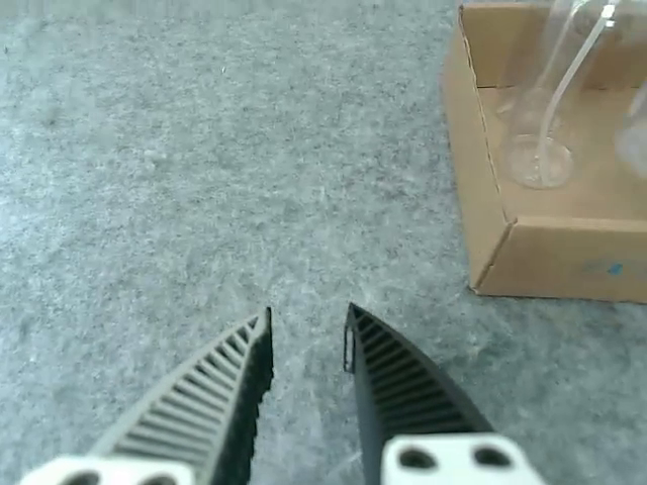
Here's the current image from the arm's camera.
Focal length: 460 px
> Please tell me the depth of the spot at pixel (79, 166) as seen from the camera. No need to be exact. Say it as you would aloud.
Twenty-five centimetres
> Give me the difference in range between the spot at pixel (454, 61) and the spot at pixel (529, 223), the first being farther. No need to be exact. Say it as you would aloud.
Nine centimetres
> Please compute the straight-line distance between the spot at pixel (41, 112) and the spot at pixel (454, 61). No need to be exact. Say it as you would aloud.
Twenty-four centimetres
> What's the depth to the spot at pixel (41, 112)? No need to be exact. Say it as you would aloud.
Twenty-seven centimetres
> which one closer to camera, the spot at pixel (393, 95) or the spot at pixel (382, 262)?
The spot at pixel (382, 262)
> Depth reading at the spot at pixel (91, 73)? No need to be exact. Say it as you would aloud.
Twenty-nine centimetres
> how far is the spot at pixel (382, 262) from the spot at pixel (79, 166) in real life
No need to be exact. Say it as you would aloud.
Seventeen centimetres
